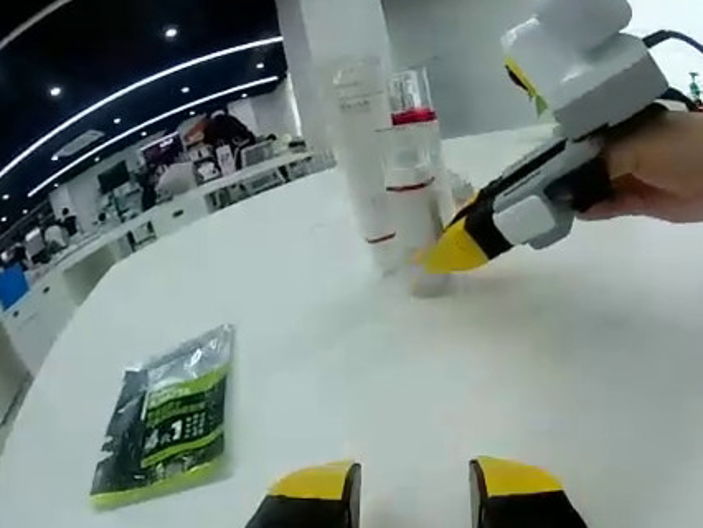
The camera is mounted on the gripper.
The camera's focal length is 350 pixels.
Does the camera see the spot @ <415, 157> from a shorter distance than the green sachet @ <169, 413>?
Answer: Nope
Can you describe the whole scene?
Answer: A white table holds a green and black packet on the left and a group of pale bottles or tubes with red bands towards the back. A hand on the right holds a grey and white gripper with yellow tips near the bottles, and two more yellow-tipped fingers show at the bottom edge. Behind the table is an office with desks, chairs and a dark ceiling with strip lights.
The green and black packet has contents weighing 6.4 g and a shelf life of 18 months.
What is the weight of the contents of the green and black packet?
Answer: 6.4 g
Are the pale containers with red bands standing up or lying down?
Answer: They are standing upright on the table.
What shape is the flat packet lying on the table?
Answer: Roughly rectangular
